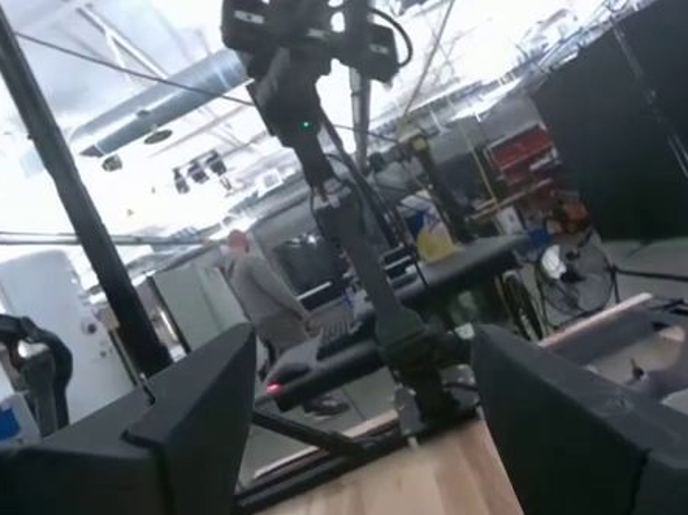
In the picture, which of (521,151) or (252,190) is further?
(252,190)

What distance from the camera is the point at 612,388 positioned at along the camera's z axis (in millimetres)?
76

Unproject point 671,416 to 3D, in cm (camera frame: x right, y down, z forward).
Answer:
(4.3, 2.1, 6.8)

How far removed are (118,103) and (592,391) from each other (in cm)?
494.3

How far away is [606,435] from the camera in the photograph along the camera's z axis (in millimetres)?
66

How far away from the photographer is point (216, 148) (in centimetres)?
507.7

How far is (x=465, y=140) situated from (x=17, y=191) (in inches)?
160.61

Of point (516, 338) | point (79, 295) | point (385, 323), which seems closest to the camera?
point (516, 338)

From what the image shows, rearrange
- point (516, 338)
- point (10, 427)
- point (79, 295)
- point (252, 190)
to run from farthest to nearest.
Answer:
1. point (252, 190)
2. point (79, 295)
3. point (10, 427)
4. point (516, 338)

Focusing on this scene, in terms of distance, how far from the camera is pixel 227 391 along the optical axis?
0.080 m

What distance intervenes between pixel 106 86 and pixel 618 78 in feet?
13.320

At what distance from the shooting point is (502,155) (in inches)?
186.16

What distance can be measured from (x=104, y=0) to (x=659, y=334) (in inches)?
162.28

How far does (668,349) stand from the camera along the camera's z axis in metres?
0.576

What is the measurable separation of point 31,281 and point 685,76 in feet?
17.373

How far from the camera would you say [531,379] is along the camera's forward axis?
0.083 metres

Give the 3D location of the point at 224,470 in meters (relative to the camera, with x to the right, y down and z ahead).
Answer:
(-0.019, 0.035, 0.080)

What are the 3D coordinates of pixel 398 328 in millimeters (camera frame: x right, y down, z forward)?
(79, 105, 750)

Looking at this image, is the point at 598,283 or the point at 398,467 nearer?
the point at 398,467

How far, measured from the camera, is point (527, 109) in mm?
4675

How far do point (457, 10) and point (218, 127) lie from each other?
8.327 feet

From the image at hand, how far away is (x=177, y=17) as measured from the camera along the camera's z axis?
397.6cm
